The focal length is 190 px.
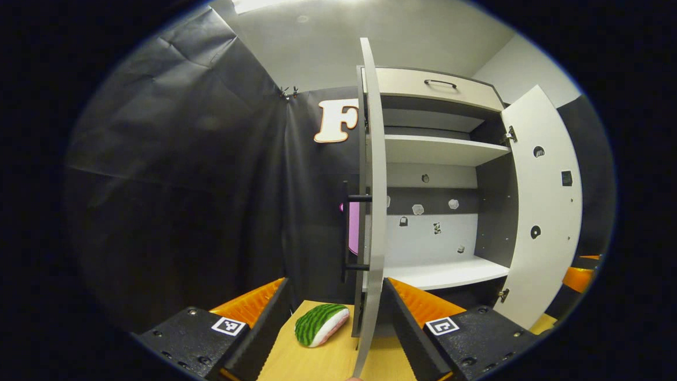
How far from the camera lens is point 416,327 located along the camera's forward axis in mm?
62

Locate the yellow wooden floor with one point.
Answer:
(302, 371)

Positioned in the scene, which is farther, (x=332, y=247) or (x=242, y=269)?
(x=332, y=247)

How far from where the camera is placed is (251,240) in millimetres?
624

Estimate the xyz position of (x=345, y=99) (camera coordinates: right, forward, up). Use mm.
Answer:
(39, 890, 558)

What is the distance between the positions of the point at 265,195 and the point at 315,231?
29.8cm

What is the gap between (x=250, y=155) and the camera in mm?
627

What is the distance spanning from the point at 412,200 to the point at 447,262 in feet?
1.053

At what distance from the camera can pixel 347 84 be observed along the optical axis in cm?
95.3

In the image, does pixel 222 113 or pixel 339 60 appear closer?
pixel 222 113

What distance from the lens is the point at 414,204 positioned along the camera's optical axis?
67.6cm

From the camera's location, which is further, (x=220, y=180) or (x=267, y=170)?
(x=267, y=170)

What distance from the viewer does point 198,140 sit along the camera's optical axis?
359 millimetres

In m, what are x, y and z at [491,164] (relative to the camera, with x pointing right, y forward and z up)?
(0.578, 0.519, 0.122)

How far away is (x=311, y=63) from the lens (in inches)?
39.42

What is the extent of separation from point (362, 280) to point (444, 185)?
1.742ft

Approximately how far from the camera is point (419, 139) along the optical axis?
43.9cm

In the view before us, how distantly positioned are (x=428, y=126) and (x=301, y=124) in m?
0.626
